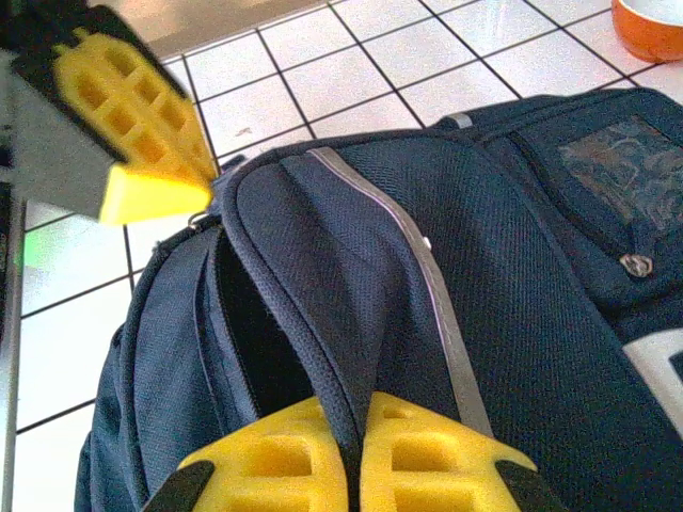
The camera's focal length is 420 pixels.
**How far does the camera sit from the spot at (636, 303), in centimetres? Round it.**
Roughly 24 cm

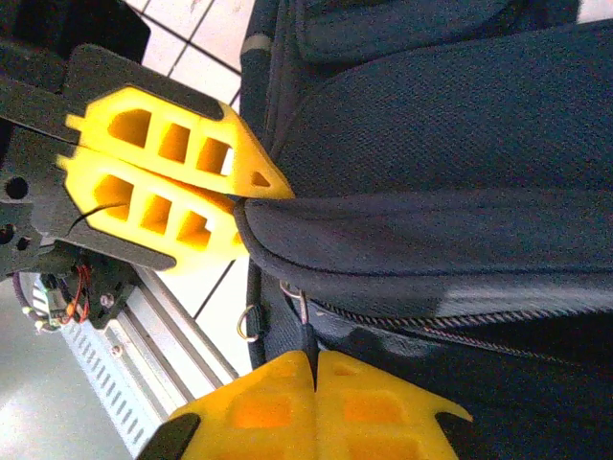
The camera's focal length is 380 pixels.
**How far does the camera sit from the spot at (85, 305), in centimetres? Round it.**
Roughly 38 cm

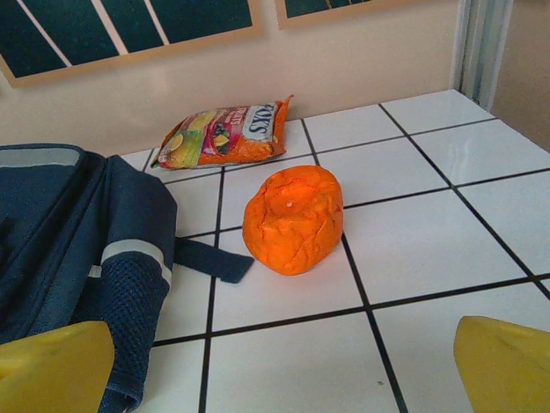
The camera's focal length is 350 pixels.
**How far does the camera sit from the spot at (328, 374), in centimetres? Round it.**
Roughly 18 cm

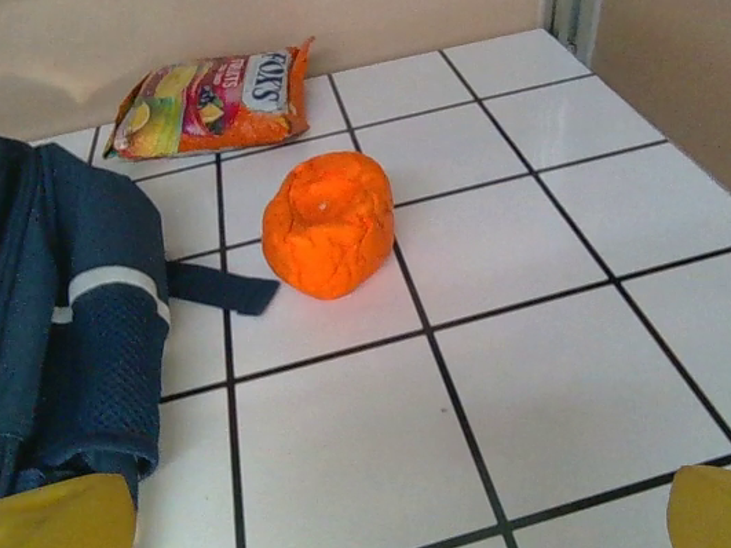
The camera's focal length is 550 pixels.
**How far does the camera sit from the spot at (598, 267), in centimetres? Round it.**
Roughly 28 cm

